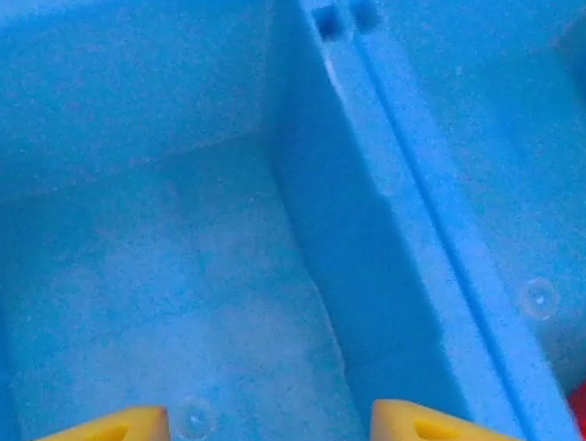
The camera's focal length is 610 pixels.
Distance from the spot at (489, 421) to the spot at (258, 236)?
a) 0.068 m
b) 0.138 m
b
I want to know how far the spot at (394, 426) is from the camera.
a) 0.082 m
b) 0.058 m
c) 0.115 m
a
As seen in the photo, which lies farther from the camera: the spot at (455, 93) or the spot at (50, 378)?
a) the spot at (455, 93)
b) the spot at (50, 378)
a
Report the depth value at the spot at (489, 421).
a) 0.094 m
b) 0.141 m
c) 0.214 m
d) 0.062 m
b
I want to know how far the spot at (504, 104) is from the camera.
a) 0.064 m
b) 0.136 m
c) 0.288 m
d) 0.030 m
c
